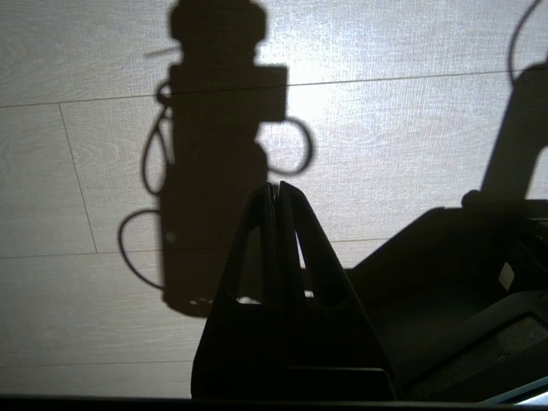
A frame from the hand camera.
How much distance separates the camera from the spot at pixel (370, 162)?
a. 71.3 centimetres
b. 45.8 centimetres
b.
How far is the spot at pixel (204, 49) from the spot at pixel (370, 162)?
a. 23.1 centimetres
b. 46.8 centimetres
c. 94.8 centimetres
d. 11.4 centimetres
a.
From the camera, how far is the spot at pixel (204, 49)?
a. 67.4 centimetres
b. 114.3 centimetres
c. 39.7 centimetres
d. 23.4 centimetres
c.
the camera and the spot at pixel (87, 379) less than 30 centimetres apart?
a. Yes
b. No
b.
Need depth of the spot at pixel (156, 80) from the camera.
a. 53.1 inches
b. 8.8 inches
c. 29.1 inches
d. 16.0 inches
d.
